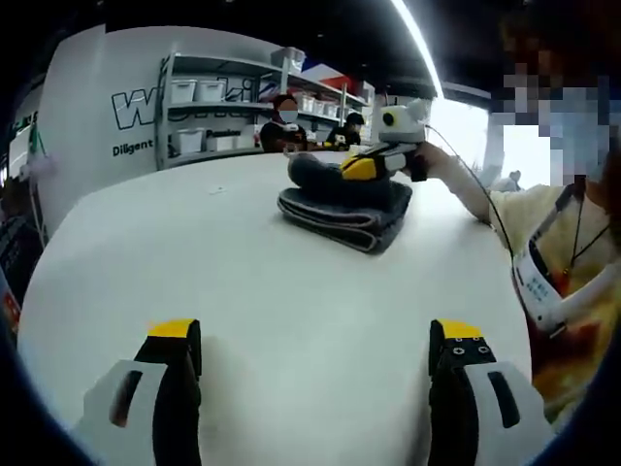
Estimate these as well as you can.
Q: Is the point at <387, 307> farther from the camera than the point at <302, 254>?
A: no
Q: how far past the point at <224, 110> is the point at <312, 129>, depth-wise
(Unit: m) Round it.
A: 1.5 meters
Q: Guess how far the point at <163, 133> is from the lens. (Unit: m) Round it.
A: 1.3 meters
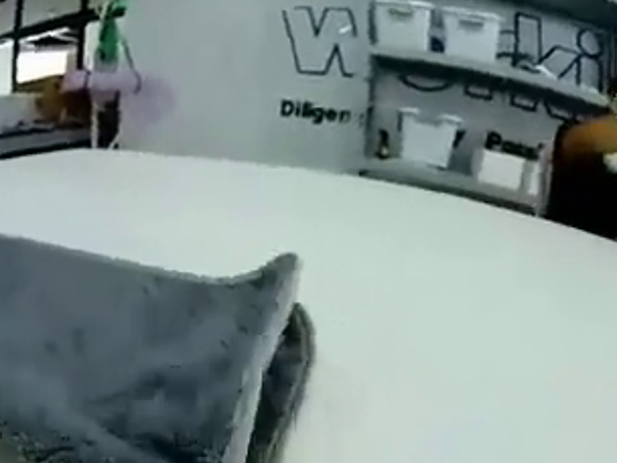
Q: Is the point at <3, 149> farther from the camera than the point at <116, 80>?
A: no
Q: Guess how far the point at <25, 118> is from the lens. (Unit: m) Round it.
A: 2.2 meters
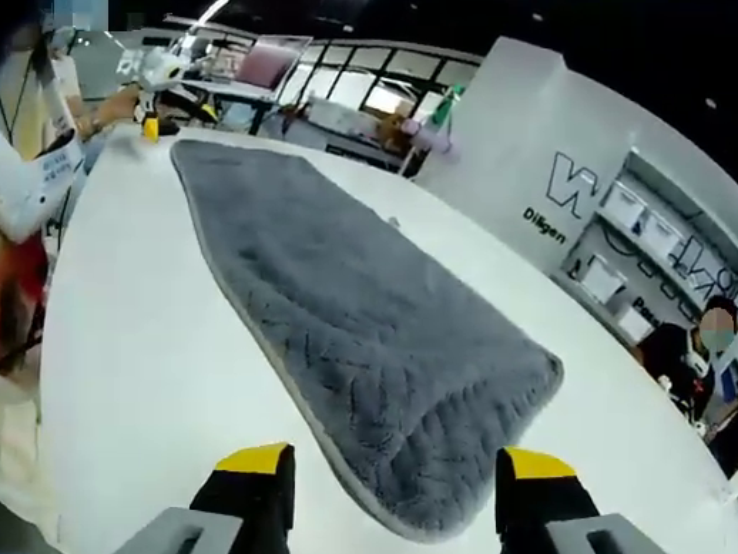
Q: Is the point at <261, 84> farther from the camera than the point at <566, 155>?
A: no
Q: Guess how far the point at <591, 124> is from the lens. (Unit: m) Round it.
A: 1.9 meters
